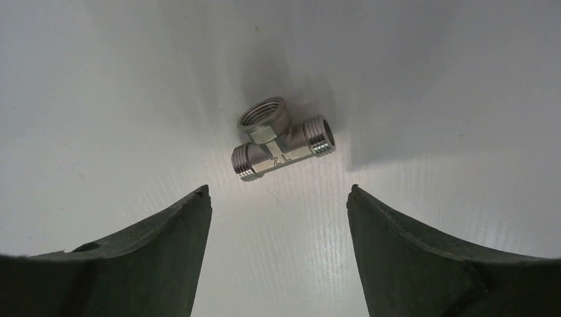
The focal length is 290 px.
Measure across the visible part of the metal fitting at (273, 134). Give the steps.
True size: about 4.9 cm
Opposite edges: (234, 148), (323, 117)
Size in the image = sqrt((323 - 234)^2 + (148 - 117)^2) = 94 px
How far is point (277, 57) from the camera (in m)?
0.135
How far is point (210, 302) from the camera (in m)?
0.244
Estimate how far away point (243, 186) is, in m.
0.176
